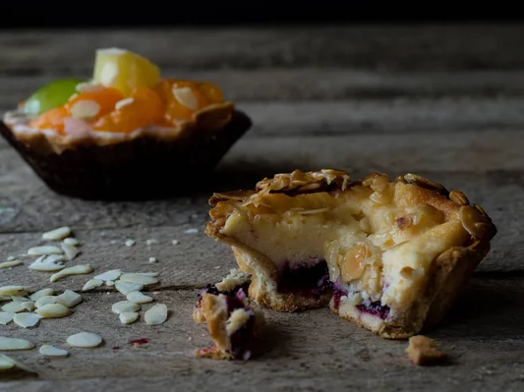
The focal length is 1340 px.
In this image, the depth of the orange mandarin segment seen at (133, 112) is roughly 45 centimetres.
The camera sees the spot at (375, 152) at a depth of 54 centimetres.
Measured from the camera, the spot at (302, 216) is 37 centimetres away.
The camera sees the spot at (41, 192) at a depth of 49 centimetres.
